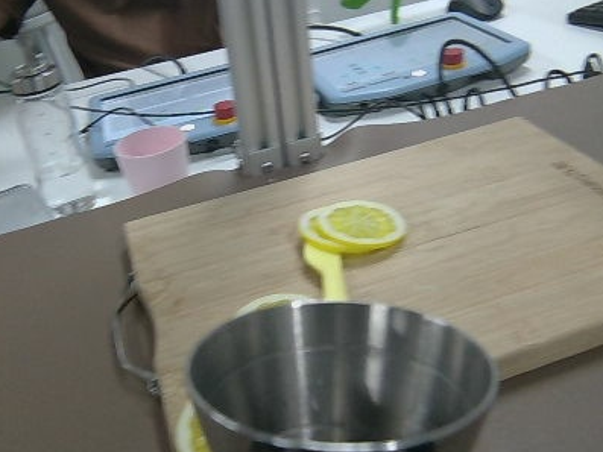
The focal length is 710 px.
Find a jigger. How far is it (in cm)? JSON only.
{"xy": [342, 410], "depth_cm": 20.2}
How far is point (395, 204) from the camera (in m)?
0.490
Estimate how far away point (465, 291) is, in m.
0.398
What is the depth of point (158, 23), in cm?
149.2
